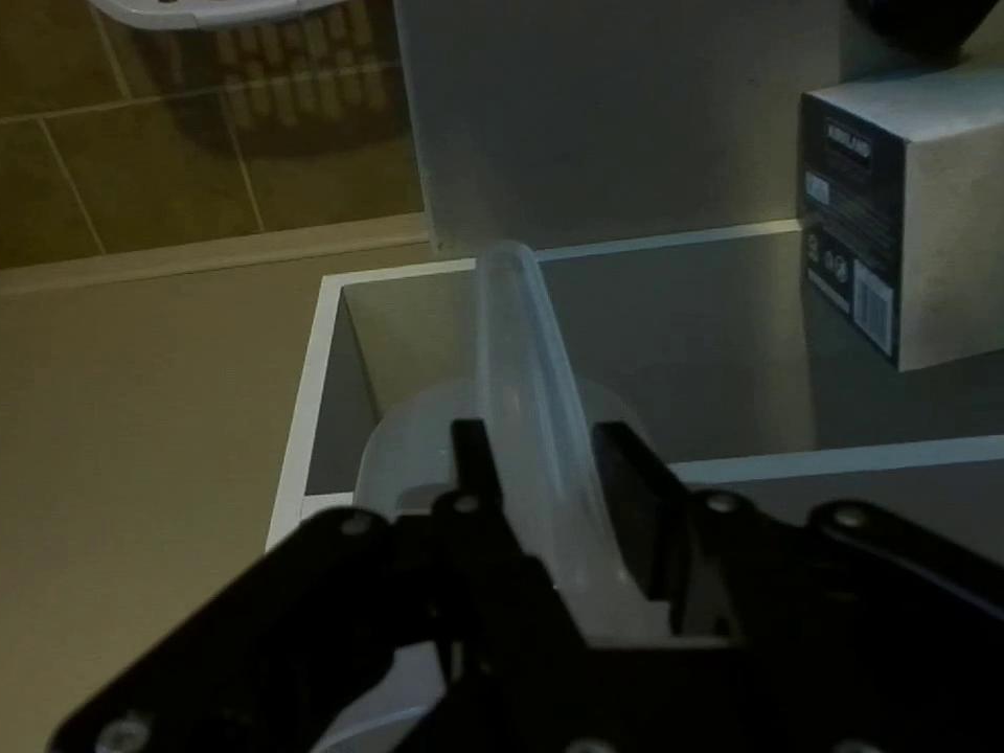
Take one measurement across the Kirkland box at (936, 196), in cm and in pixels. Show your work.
Physical size: about 13.4 cm
Opposite edges: (936, 71), (936, 363)
Size in pixels = 363 - 71 = 292 px
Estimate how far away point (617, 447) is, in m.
0.157
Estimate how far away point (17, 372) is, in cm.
119.4
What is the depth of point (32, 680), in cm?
76.6
